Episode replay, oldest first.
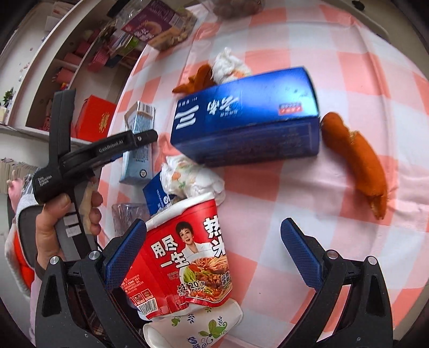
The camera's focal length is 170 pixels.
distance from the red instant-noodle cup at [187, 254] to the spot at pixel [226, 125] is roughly 9.7 cm
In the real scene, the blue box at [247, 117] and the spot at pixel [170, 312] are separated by 16.5 cm, point to point.
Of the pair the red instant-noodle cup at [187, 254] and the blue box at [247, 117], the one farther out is the red instant-noodle cup.
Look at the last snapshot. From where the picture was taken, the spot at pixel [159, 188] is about 18.4 cm away.
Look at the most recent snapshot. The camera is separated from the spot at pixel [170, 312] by 10.4 cm.
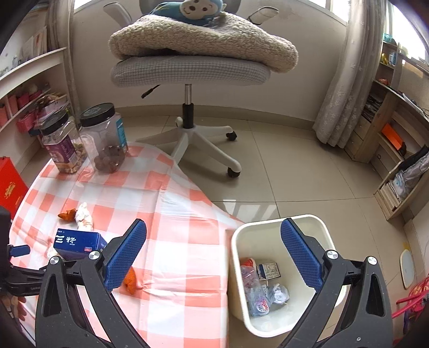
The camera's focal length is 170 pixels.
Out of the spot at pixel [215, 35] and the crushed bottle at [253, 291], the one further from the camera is the crushed bottle at [253, 291].
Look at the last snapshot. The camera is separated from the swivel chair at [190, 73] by 33.3 cm.
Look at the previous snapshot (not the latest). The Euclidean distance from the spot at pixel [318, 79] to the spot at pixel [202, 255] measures 18.2 cm.
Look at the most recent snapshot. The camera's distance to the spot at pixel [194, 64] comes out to 32.5 cm.
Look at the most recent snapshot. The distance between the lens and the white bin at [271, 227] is 31.8 cm.
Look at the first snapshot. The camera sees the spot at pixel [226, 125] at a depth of 9.8 cm.
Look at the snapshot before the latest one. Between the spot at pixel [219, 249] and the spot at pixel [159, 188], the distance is 10.8 cm.
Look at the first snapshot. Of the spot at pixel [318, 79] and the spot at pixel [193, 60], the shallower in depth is the spot at pixel [318, 79].
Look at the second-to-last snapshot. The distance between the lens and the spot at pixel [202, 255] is 10.8 cm.
